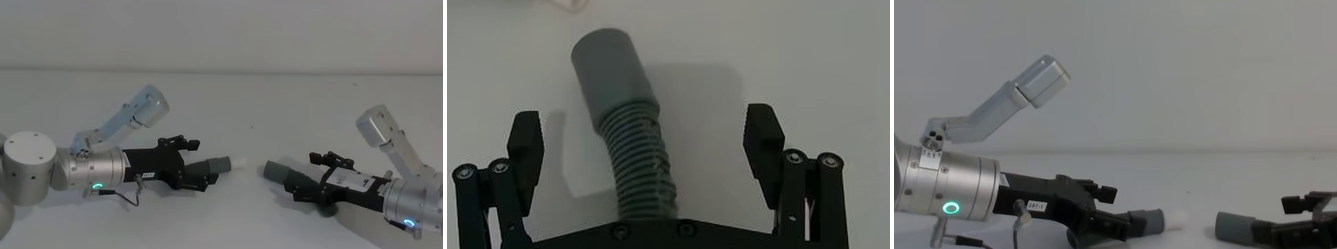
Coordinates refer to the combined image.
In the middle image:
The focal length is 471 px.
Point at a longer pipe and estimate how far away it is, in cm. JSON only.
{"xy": [634, 147], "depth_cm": 16.1}
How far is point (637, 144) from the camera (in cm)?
16.1
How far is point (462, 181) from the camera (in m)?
0.145
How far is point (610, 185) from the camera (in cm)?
18.0
